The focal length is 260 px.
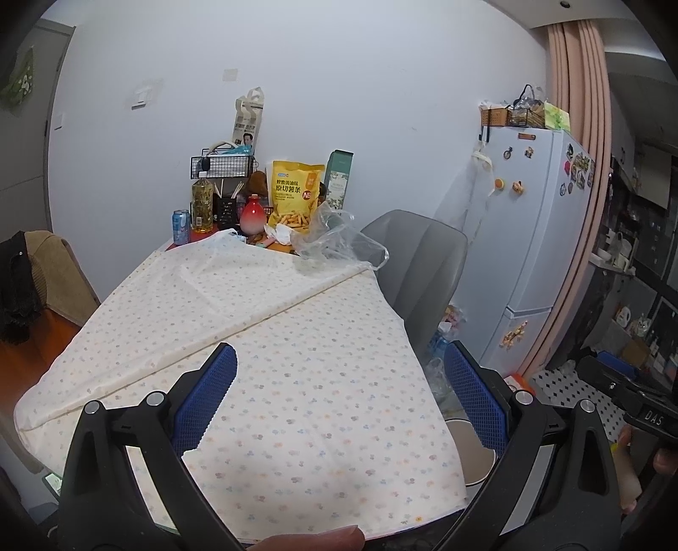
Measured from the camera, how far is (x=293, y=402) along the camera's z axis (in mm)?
332

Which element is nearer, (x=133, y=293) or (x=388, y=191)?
(x=133, y=293)

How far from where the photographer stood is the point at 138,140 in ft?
2.855

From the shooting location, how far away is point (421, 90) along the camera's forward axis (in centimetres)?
101.8

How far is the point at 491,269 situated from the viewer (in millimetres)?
1132

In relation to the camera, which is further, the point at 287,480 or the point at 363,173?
the point at 363,173

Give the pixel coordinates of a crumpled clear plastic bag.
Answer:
(335, 244)

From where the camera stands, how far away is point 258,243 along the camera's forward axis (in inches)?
32.49

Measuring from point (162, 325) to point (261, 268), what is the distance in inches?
12.74

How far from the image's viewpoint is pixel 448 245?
0.851 metres

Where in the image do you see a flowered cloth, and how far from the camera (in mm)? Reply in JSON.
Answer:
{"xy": [263, 339], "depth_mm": 443}

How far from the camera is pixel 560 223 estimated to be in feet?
2.732

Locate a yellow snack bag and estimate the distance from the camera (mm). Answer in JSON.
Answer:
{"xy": [295, 193], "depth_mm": 929}

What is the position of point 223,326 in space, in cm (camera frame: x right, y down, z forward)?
(-20.3, 9.6, 42.3)

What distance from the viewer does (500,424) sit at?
5.9 centimetres

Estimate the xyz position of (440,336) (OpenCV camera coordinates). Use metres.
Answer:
(0.510, 0.324, 1.203)

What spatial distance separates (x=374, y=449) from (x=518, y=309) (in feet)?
3.444

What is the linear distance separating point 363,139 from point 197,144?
77.2 cm

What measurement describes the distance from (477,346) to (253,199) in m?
1.266

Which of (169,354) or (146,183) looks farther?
(146,183)
